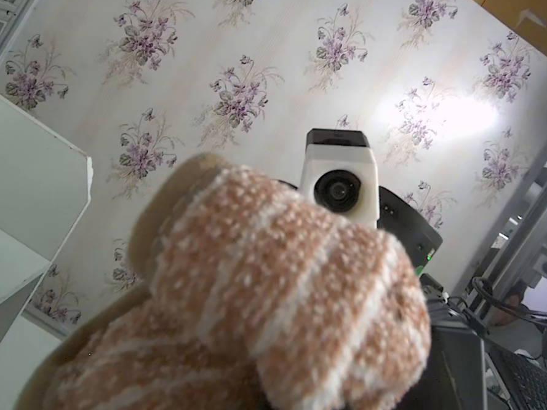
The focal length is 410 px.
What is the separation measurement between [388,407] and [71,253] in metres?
0.893

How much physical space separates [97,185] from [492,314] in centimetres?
80.1

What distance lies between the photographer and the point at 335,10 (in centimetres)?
77.1

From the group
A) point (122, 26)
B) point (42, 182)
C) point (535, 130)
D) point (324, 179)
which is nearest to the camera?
point (324, 179)

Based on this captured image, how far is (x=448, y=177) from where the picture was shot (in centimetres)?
86.5

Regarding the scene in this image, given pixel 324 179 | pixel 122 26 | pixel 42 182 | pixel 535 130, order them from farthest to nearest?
pixel 535 130 > pixel 122 26 > pixel 42 182 > pixel 324 179

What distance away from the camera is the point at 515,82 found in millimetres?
820

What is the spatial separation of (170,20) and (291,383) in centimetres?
81.6

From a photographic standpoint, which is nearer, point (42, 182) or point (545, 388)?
point (42, 182)

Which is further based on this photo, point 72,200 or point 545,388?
point 545,388

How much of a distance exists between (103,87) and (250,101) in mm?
279

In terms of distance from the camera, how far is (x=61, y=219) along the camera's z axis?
0.477 meters

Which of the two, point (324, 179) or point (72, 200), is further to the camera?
point (72, 200)

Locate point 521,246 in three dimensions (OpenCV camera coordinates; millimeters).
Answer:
(482, 72, 786)

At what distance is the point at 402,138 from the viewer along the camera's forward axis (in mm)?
842

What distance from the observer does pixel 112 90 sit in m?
0.801

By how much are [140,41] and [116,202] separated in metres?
0.298

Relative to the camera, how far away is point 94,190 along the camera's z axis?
2.770ft

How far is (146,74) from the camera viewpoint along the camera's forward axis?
795 millimetres

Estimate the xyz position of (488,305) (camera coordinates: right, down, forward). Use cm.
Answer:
(41.7, 17.7, 80.6)

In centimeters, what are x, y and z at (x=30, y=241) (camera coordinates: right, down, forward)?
(-26.0, 3.2, 48.2)

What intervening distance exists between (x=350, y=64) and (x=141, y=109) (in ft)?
1.383

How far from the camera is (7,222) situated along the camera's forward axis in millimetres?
478
